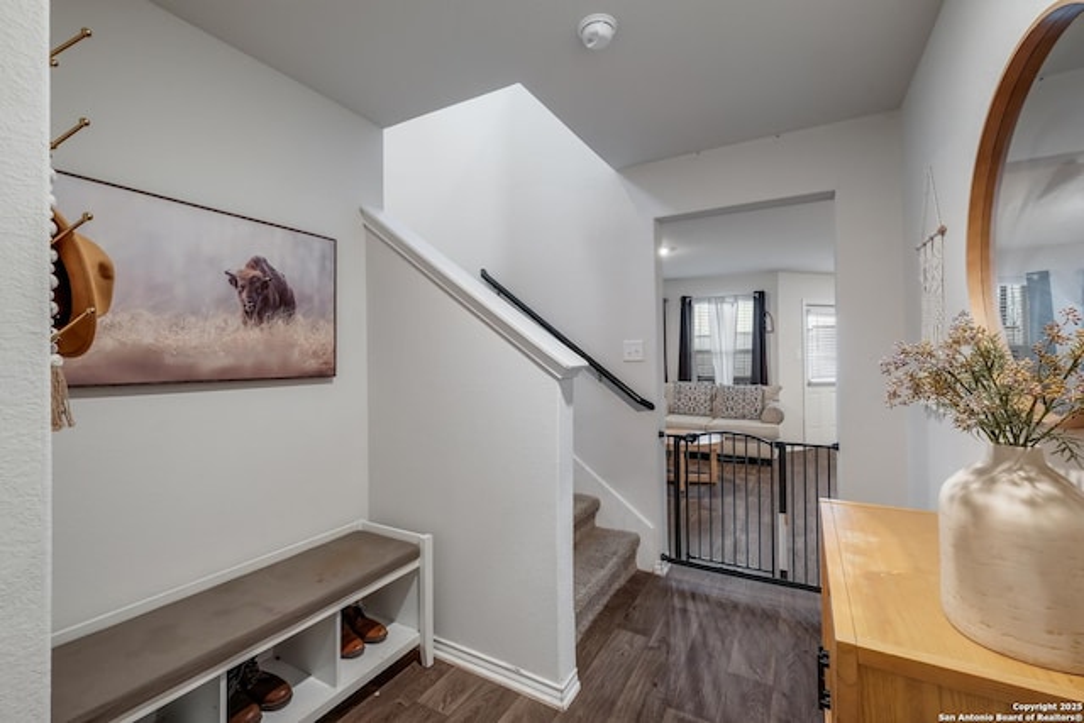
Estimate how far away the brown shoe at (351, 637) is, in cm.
172.1
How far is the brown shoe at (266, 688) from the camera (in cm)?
149.9
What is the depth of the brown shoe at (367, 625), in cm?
181.3
